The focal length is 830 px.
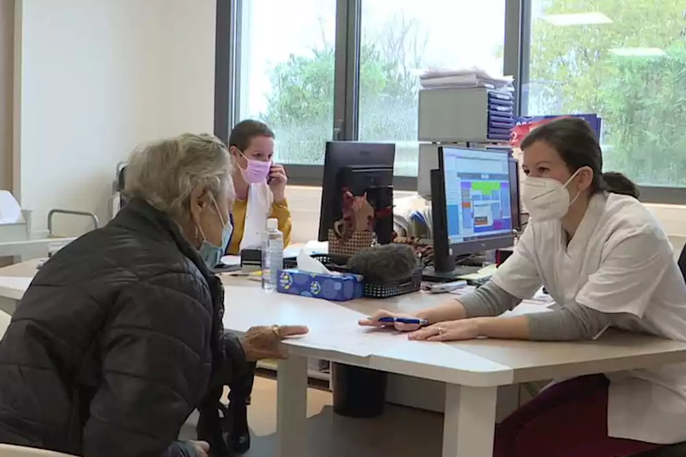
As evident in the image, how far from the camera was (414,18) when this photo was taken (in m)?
4.43

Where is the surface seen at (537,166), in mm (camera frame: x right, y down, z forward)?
(455, -146, 1953)

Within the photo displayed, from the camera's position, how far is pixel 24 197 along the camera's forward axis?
4.42 m

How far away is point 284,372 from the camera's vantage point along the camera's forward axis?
2.35m

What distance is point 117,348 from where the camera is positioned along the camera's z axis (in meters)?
1.30

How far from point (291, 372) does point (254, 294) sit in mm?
250

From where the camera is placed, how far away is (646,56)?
3728mm

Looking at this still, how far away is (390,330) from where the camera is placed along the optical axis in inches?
74.5

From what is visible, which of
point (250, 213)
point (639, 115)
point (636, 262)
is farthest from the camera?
point (639, 115)

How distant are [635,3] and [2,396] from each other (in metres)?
3.31

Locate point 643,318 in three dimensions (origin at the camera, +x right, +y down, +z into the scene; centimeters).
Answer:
(68, 20, 189)

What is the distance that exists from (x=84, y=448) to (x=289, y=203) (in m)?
3.34

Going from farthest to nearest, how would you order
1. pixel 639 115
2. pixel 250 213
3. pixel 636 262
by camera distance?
pixel 639 115
pixel 250 213
pixel 636 262

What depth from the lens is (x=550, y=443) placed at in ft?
6.11

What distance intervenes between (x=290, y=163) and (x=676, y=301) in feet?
10.4

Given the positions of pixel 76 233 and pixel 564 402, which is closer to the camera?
pixel 564 402

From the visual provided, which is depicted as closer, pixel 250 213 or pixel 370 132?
pixel 250 213

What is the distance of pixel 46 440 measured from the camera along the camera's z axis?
132 cm

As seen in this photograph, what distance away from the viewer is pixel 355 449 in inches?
121

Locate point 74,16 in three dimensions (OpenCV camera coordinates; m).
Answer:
(-1.50, -1.18, 4.58)

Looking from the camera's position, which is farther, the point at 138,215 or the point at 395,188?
the point at 395,188

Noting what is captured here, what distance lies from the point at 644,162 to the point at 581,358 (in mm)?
2357

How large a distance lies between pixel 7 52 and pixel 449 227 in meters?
2.94
